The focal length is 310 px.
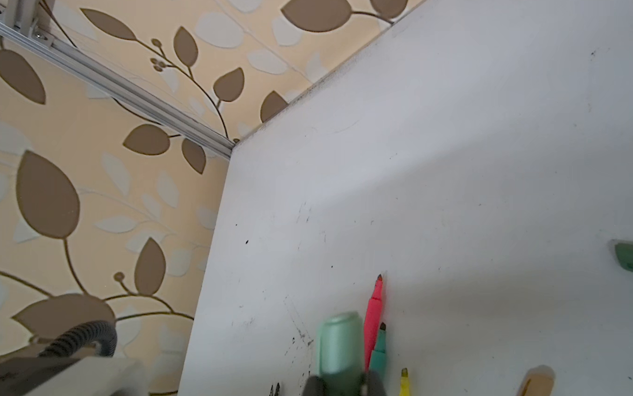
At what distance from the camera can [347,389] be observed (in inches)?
3.34

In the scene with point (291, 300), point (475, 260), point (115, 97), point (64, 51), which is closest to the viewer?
point (475, 260)

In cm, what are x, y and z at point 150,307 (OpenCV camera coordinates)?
(-32.8, 20.8, 65.2)

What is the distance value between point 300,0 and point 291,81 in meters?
0.159

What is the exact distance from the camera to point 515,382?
0.217 meters

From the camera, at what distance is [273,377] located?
407mm

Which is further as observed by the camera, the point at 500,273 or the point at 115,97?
the point at 115,97

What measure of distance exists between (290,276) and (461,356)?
26.0 centimetres

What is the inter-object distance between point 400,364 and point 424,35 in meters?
0.402

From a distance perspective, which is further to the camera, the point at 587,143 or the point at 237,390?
the point at 237,390

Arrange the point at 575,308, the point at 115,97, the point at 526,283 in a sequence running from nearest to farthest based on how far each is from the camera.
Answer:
1. the point at 575,308
2. the point at 526,283
3. the point at 115,97

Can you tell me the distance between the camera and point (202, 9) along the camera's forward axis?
22.15 inches

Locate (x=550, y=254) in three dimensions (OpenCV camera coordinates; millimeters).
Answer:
(184, 42, 230)

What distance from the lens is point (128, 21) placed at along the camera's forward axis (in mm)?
600

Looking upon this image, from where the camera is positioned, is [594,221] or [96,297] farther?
[96,297]

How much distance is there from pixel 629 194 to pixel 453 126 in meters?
0.171

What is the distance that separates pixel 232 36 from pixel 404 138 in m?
0.388

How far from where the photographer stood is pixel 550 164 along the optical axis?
0.839 ft

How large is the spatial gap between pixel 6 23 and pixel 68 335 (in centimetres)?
72.6

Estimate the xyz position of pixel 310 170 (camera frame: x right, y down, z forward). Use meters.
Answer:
(-0.006, -0.042, 0.526)

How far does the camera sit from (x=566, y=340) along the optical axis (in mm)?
204

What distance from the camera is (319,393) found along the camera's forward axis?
0.080m

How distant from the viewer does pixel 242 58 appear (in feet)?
2.079
